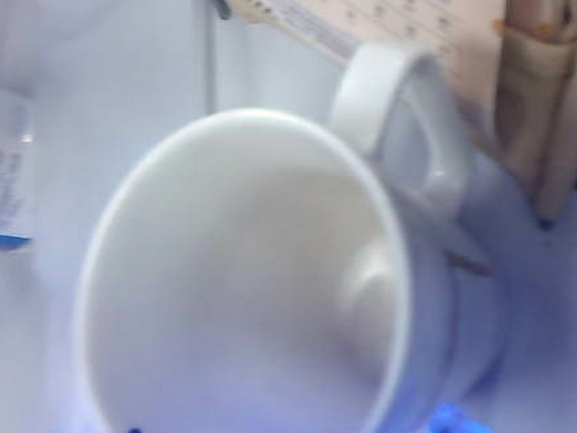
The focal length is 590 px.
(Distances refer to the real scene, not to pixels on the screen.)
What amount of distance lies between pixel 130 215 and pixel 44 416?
0.693ft

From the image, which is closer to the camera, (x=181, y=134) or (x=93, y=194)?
(x=181, y=134)

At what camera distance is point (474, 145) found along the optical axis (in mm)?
212

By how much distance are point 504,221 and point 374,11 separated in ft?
0.295

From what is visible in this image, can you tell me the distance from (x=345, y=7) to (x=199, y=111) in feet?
0.400

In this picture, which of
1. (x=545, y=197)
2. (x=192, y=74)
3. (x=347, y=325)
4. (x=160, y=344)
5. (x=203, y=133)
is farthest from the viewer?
(x=192, y=74)

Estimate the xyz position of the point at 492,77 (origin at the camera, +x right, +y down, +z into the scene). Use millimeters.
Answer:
(54, -37, 153)

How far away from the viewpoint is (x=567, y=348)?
0.638ft

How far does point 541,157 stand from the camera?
0.176 m

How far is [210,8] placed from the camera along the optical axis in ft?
0.983

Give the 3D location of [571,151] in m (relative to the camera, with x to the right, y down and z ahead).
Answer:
(0.078, -0.018, 0.157)

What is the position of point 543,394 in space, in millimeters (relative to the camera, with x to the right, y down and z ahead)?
(87, 61, 196)

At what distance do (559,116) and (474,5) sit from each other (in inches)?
1.52

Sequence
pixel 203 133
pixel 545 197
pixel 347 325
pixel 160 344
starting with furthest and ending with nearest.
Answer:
1. pixel 347 325
2. pixel 545 197
3. pixel 160 344
4. pixel 203 133

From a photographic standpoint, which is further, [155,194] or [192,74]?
[192,74]

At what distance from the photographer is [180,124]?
0.299 m

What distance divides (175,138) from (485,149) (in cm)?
11.4

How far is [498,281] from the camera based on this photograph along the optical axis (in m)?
0.201

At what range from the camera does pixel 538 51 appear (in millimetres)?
140

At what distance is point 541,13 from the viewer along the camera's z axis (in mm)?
133

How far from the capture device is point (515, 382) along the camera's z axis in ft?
0.661

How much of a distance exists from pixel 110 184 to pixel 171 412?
0.192 metres

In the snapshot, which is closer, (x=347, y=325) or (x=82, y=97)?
(x=347, y=325)
